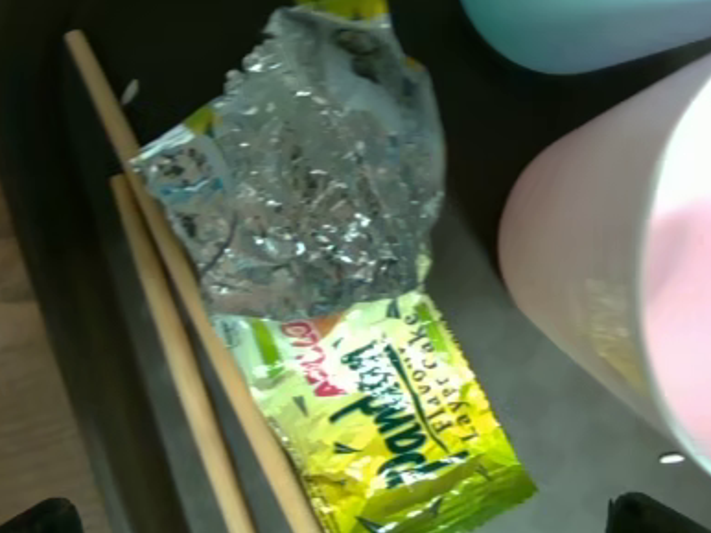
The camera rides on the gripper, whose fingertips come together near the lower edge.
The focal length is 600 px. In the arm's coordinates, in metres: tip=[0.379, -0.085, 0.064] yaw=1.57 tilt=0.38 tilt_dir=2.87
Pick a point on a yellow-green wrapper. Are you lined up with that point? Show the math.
Yellow-green wrapper: at (367, 391)
Going straight down, the gripper lands at: (316, 427)
Offset right in the picture ≈ 0.013 m
Offset up in the picture ≈ 0.009 m
Picture right, in the arm's axes = (cos(yaw), sin(yaw)) = (cos(1.57), sin(1.57)) = (0.001, 1.000)
Picture up, in the arm's axes = (-sin(yaw), cos(yaw)) = (-1.000, 0.001)
Move = offset right * picture right + offset up * picture up = 0.013 * (0.001, 1.000) + 0.009 * (-1.000, 0.001) = (-0.009, 0.013) m
Target = tip + move = (0.379, -0.085) + (-0.009, 0.013) = (0.370, -0.072) m
Length of the move = sqrt((-0.009)^2 + 0.013^2) = 0.016 m
Lined up (within 0.02 m)? 0.016 < 0.02, so yes
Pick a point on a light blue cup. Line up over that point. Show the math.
Light blue cup: at (568, 28)
Going straight down, the gripper lands at: (316, 427)
Offset right in the picture ≈ 0.048 m
Offset up in the picture ≈ 0.090 m
Picture right, in the arm's axes = (cos(yaw), sin(yaw)) = (cos(1.57), sin(1.57)) = (0.001, 1.000)
Picture up, in the arm's axes = (-sin(yaw), cos(yaw)) = (-1.000, 0.001)
Move = offset right * picture right + offset up * picture up = 0.048 * (0.001, 1.000) + 0.090 * (-1.000, 0.001) = (-0.090, 0.048) m
Target = tip + move = (0.379, -0.085) + (-0.090, 0.048) = (0.289, -0.037) m
Length of the move = sqrt((-0.090)^2 + 0.048^2) = 0.102 m
Lined up before the move (within 0.02 m)? 0.102 >= 0.02, so no
